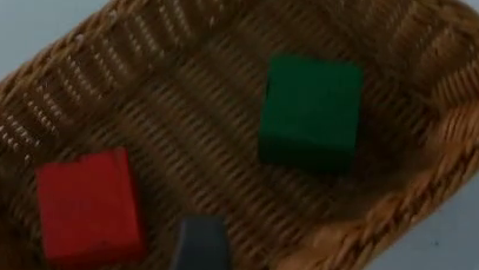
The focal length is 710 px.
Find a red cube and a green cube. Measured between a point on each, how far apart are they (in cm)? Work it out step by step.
Red cube: at (88, 206), depth ≈ 36.5 cm
Green cube: at (308, 112), depth ≈ 37.1 cm
Offset in the image plane ≈ 12.3 cm
Depth offset = 37.1 - 36.5 = 0.6 cm
Distance = √(offset in the image plane² + depth offset²) = √(12.3² + 0.6²) = 12.3 cm
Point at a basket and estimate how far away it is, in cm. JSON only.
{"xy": [124, 26], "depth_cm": 41.3}
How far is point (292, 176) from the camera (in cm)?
40.9
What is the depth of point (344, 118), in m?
0.37
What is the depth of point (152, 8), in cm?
41.8
